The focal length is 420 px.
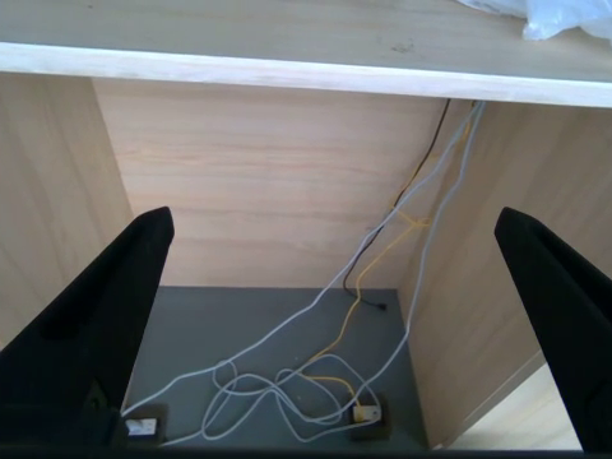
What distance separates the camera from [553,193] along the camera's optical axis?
0.646 meters

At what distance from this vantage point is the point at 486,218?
82.4 centimetres

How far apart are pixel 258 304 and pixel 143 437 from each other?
44.7 cm

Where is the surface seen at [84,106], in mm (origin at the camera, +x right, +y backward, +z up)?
(-397, -777, 221)

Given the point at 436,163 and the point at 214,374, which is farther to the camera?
the point at 214,374

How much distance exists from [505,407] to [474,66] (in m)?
0.718

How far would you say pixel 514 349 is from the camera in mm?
725

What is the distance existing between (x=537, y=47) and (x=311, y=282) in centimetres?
103.5

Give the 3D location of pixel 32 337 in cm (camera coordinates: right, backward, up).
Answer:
(-5.4, -8.5, -2.1)

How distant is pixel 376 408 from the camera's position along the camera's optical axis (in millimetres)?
1087

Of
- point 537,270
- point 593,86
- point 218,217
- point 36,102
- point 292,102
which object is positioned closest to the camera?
point 537,270

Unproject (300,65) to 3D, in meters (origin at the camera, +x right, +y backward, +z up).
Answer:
(-0.002, -0.229, 0.087)

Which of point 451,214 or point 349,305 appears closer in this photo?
point 451,214

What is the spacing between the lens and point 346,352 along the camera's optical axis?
118.2cm

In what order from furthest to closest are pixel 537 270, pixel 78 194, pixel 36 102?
pixel 78 194 > pixel 36 102 > pixel 537 270

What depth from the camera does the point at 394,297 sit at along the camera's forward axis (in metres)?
1.297

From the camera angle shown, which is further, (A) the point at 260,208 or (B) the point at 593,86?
(A) the point at 260,208

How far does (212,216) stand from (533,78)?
91.3 cm

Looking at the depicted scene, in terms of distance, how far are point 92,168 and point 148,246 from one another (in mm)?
795

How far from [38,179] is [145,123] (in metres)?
0.291

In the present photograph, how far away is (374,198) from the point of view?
3.409 ft

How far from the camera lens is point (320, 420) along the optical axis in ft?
3.509

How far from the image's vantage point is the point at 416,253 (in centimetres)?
116.4
